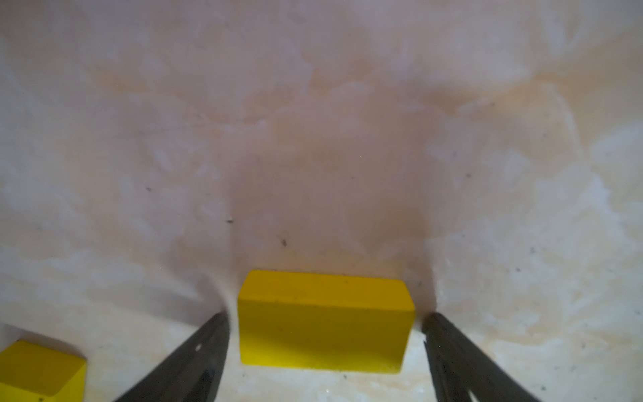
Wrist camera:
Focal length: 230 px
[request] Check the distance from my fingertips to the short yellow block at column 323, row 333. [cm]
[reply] The short yellow block at column 323, row 333 is 1.7 centimetres away.
